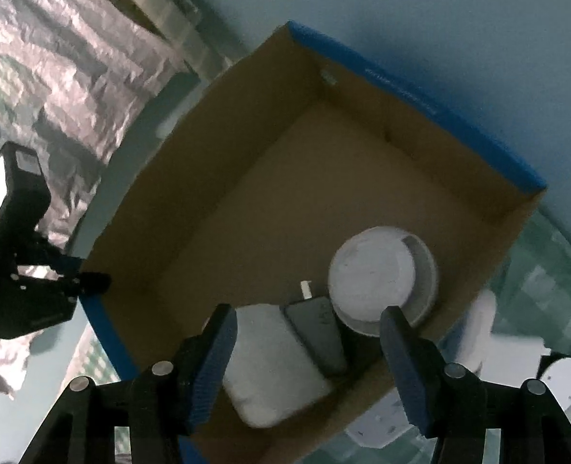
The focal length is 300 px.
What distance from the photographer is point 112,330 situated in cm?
21.6

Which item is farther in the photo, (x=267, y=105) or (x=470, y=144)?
(x=267, y=105)

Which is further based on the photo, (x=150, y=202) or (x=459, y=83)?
(x=150, y=202)

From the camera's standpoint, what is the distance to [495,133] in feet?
0.621

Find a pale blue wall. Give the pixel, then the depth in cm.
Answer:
(463, 11), 12.4 cm

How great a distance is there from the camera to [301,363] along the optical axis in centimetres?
20.2

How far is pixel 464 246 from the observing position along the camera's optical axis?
0.720 ft

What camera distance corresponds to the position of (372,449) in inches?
8.85

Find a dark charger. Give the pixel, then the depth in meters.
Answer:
(318,335), 0.212 meters

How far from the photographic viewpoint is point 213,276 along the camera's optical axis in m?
0.294

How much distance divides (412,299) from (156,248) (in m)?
0.238

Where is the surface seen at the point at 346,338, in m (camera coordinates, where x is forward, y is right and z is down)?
(0.224, 0.048, 0.085)

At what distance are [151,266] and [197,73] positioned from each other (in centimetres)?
27.7

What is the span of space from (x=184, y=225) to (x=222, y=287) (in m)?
0.073

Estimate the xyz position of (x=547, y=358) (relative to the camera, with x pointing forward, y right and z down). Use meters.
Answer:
(0.167, 0.226, 0.110)

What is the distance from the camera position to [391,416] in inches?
7.86

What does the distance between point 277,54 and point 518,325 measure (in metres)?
0.322

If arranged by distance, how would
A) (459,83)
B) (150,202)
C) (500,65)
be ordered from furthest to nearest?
(150,202)
(459,83)
(500,65)

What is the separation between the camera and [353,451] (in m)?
0.230
